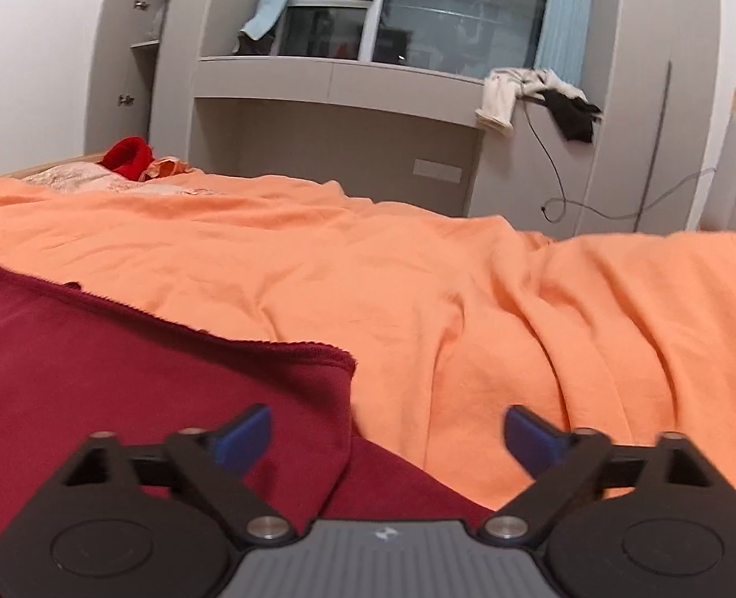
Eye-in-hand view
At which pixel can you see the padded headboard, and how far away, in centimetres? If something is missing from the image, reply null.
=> null
Determine the distance from the point at column 102, row 349 to the point at column 489, row 57.
=> Roughly 256.6 cm.
Where in the image can you see the orange bedspread? If something is missing from the image, reply null.
=> column 548, row 314
Where along the depth axis is the point at column 375, row 148, counting from the camera?
=> I'd estimate 209.2 cm.
how far away is the dark red garment near column 126, row 369 from the point at column 81, row 104
If something is missing from the image, reply null.
=> My estimate is 210.2 cm.
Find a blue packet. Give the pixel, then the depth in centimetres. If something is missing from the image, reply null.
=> null
